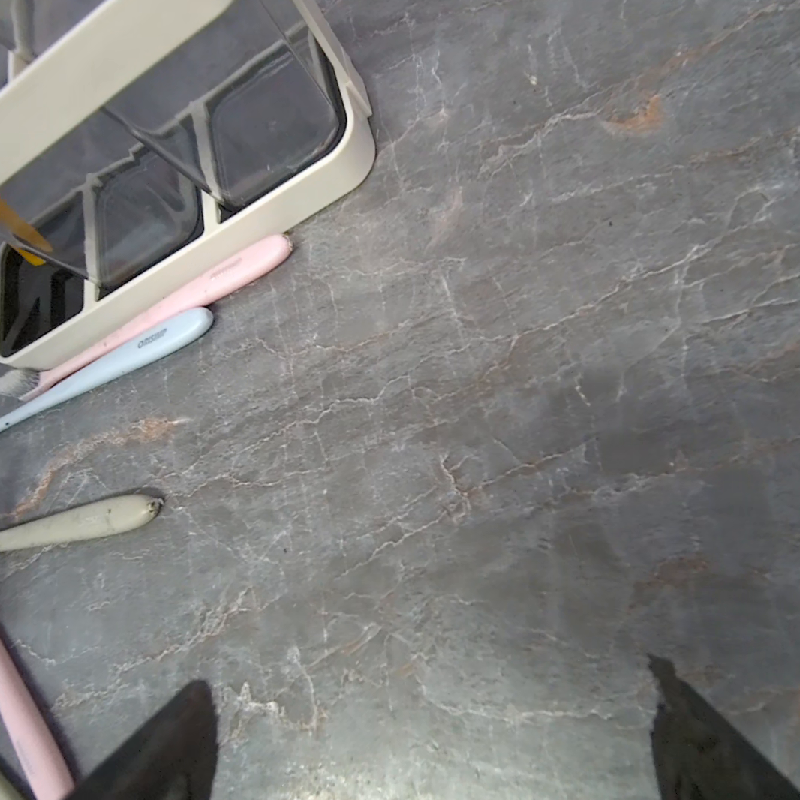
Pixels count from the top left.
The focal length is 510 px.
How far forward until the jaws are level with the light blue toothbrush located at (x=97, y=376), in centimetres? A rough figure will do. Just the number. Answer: 18
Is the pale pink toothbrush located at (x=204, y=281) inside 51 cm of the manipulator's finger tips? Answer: Yes.
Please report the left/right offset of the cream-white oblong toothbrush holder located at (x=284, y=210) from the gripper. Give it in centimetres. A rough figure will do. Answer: left: 7
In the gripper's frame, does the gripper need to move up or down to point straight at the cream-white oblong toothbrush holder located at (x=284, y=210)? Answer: up
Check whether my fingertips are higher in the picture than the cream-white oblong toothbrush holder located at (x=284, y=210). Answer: No.
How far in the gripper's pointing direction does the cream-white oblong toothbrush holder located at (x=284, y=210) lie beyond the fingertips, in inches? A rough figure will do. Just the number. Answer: 7
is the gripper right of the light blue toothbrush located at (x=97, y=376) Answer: Yes.
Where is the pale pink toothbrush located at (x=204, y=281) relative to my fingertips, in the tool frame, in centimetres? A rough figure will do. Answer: left: 11, up: 4, forward: 18
